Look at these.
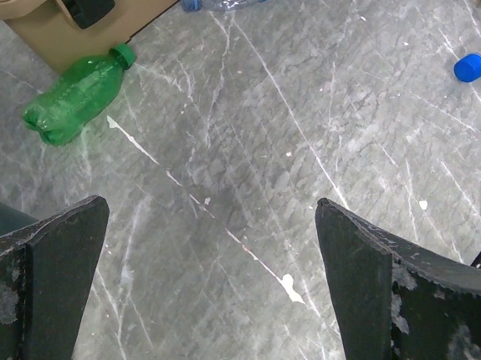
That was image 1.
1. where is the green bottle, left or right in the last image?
left
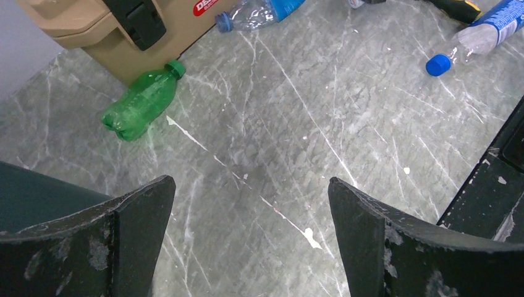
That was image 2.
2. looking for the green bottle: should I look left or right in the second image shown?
left
